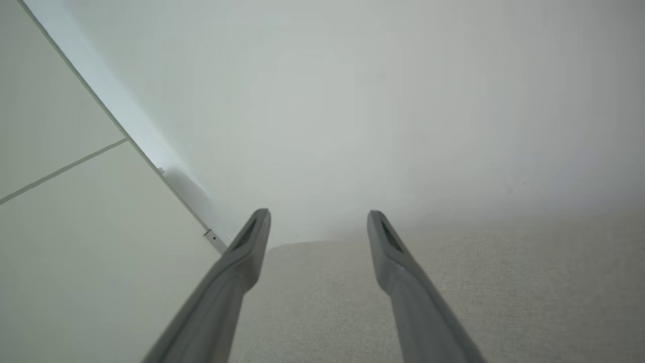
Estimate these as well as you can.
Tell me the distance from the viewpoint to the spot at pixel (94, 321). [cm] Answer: 73.5 cm or so.
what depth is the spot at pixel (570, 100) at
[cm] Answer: Roughly 36.7 cm.
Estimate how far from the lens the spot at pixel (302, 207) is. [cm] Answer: Estimated at 87.5 cm.
